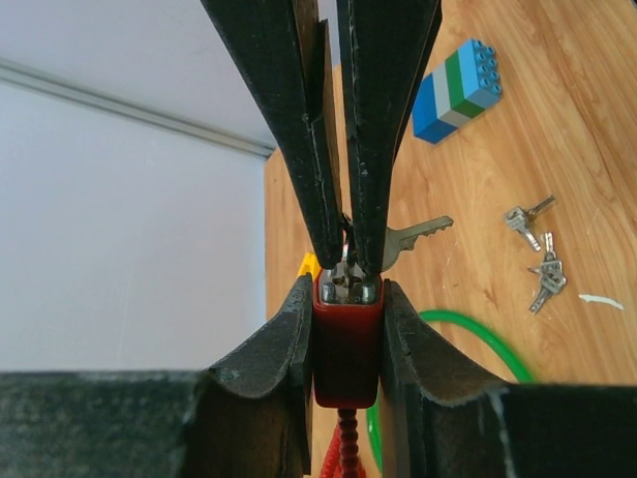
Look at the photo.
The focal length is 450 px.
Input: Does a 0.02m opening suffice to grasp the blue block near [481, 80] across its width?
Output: No.
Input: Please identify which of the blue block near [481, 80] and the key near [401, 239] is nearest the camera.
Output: The key.
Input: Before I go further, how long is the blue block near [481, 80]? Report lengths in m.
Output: About 0.068m.
